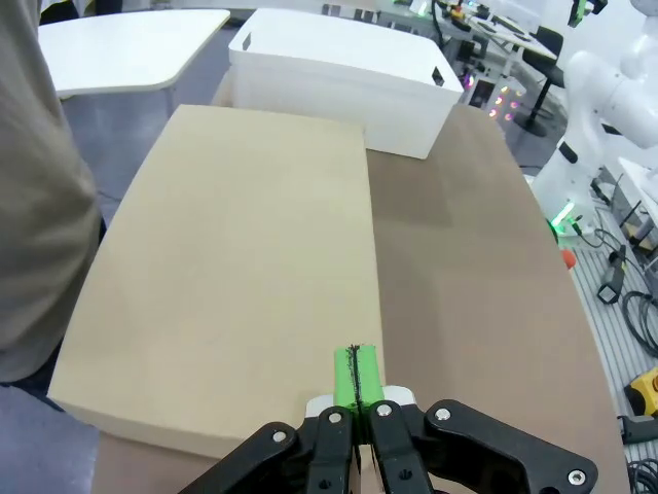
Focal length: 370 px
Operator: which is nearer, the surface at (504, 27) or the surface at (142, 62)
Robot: The surface at (142, 62).
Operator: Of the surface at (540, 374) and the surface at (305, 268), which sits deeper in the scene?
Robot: The surface at (540, 374).
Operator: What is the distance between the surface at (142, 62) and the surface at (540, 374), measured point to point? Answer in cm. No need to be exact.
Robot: About 100 cm.
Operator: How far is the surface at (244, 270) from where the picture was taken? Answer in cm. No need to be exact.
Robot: About 25 cm.
